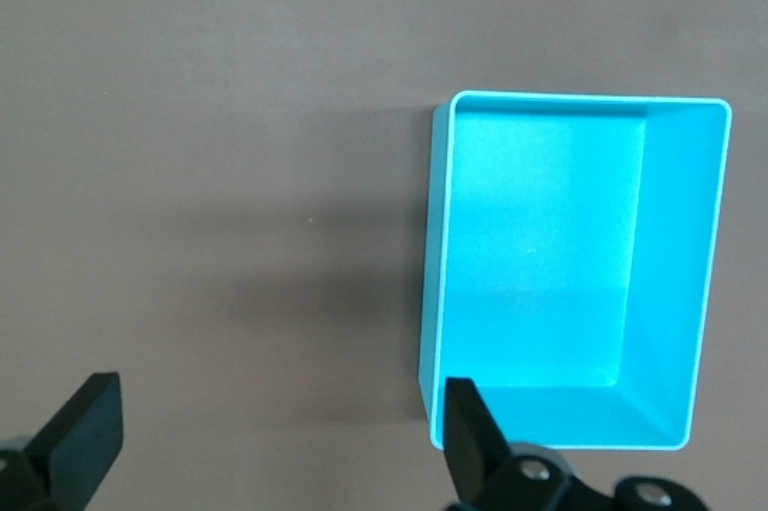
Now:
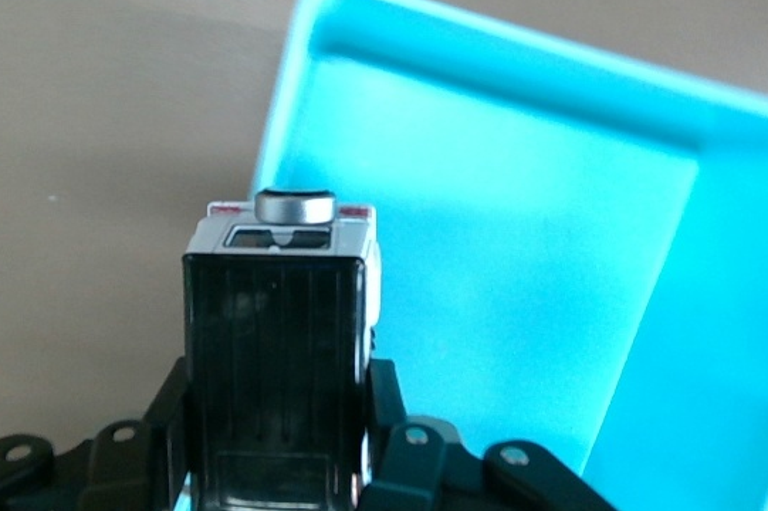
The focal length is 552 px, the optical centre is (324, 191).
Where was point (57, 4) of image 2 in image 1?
[297, 120]
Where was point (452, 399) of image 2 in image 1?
[545, 281]
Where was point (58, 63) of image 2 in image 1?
[303, 149]
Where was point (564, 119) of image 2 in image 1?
[570, 116]
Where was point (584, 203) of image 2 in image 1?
[592, 157]
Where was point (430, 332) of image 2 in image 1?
[525, 246]
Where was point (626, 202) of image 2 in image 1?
[615, 151]
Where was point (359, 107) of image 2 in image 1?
[462, 135]
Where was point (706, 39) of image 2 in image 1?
[635, 56]
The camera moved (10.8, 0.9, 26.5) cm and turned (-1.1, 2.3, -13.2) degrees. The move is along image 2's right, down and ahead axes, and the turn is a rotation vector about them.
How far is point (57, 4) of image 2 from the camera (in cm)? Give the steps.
In image 1: (297, 120)
Lens distortion: small
Corrected for the turn = (297, 120) rotated by (1.1, -2.3, 13.2) degrees = (293, 102)
Disparity in x = 293 − 57 = 236 px
Pixels from centre = 293 − 324 = -31 px
Depth = (focal length × move right − pixels from centre × move ahead) ÷ disparity = (552 × 10.8 − (-31) × 26.5) ÷ 236 = (5961.6 − (-821.5)) ÷ 236 = 6783.1 ÷ 236 = 28.7 cm
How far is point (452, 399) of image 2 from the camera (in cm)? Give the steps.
In image 1: (545, 281)
Lens distortion: small
Corrected for the turn = (545, 281) rotated by (1.1, -2.3, 13.2) degrees = (495, 314)
Disparity in y = 314 − 399 = -85 px
Pixels from centre = 314 − 191 = 123 px
Depth = (focal length × move down − pixels from centre × move ahead) ÷ disparity = (552 × 0.9 − 123 × 26.5) ÷ (-85) = (496.8 − 3259.5) ÷ (-85) = -2762.7 ÷ (-85) = 32.5 cm
